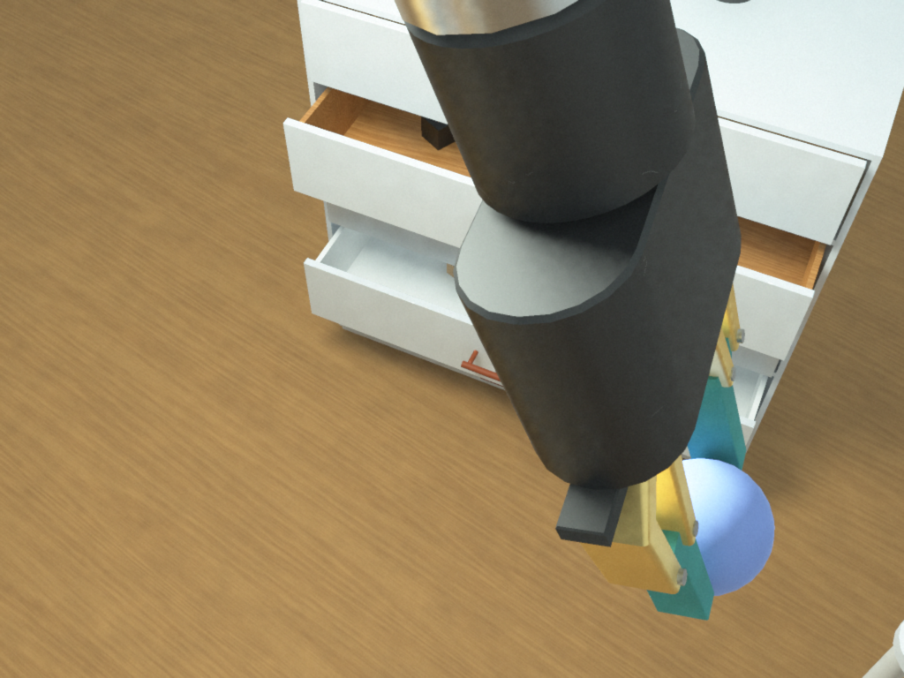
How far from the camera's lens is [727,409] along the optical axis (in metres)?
0.32

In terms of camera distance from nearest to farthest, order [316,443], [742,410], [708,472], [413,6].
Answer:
[413,6] < [708,472] < [742,410] < [316,443]

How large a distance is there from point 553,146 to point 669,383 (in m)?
0.06

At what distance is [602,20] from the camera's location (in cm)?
17.8

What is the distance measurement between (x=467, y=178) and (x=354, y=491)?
60.4 cm

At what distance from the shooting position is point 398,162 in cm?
134.4

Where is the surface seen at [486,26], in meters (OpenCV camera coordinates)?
(0.006, -0.053, 0.176)

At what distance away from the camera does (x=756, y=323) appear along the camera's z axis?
4.201 feet

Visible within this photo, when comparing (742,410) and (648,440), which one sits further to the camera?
(742,410)

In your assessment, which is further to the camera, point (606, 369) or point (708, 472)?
point (708, 472)

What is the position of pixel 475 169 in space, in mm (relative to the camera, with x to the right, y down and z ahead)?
(5, -35, 211)

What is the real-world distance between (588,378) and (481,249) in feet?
0.12

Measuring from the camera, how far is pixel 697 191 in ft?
0.76

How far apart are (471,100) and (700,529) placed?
0.18 m

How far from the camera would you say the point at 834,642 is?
1.53 metres

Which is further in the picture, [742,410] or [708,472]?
[742,410]

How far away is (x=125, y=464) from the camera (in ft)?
5.59

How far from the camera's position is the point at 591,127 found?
0.19 metres

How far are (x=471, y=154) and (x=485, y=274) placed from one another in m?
0.02

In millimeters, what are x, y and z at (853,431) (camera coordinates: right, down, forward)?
(686, 158, 1753)

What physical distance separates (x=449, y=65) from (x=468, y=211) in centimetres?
117.5

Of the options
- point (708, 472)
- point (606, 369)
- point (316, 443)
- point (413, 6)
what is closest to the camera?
point (413, 6)

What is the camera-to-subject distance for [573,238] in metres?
0.21
